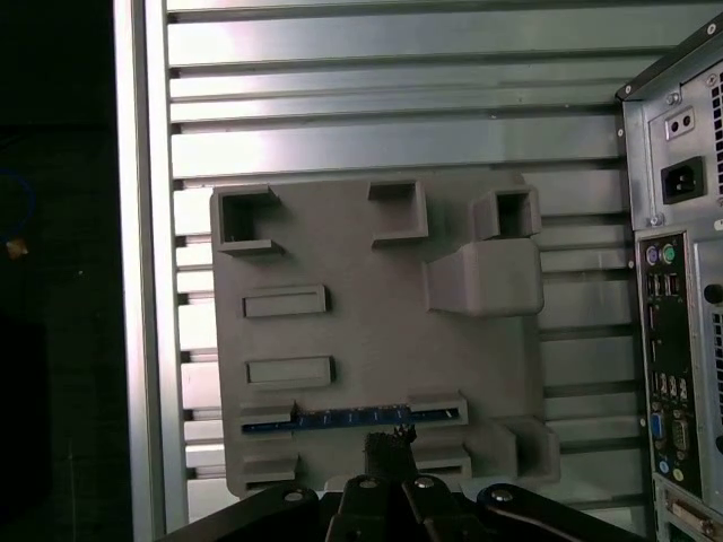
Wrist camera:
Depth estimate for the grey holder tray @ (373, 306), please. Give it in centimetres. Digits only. 30
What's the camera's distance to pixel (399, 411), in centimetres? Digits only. 29
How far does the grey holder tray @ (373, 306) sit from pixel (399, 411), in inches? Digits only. 3
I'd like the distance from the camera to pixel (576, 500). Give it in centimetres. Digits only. 31
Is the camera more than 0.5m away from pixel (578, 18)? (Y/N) N.
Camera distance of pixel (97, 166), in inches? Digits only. 44
